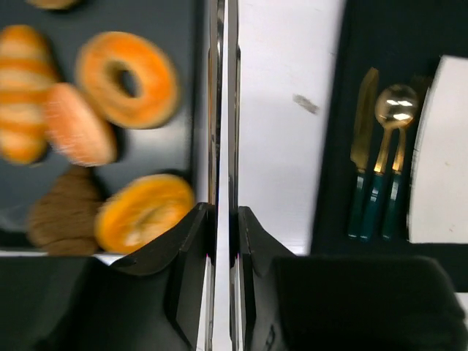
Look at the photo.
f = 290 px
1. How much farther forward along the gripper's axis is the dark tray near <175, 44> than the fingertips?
21 cm.
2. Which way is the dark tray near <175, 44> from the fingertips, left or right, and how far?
6 cm to the left.
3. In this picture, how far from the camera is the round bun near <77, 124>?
25 cm.
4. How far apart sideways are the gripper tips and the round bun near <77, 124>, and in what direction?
13 cm to the left.
